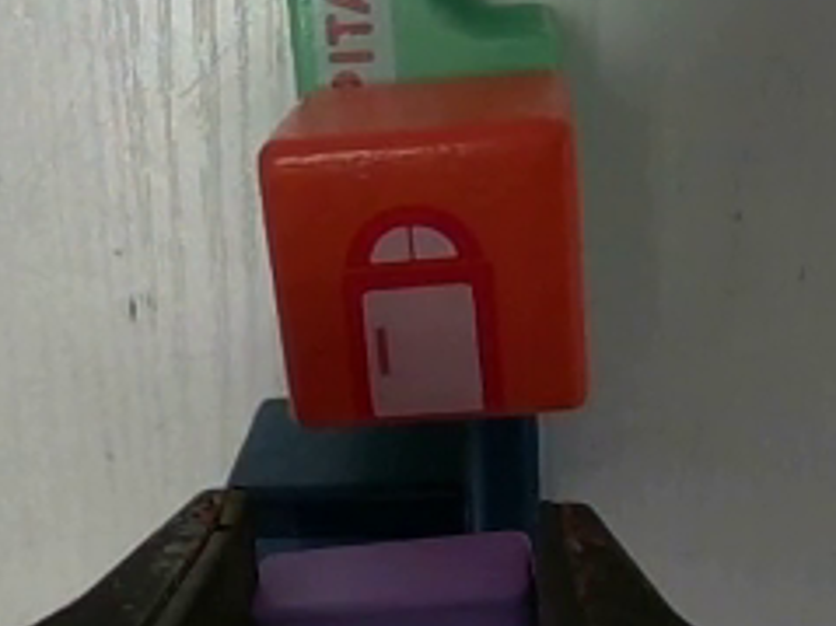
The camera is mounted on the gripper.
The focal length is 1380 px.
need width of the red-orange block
From the image, the width of the red-orange block is estimated at 0.029 meters.
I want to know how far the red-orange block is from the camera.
In camera coordinates, the red-orange block has a depth of 0.130 meters.
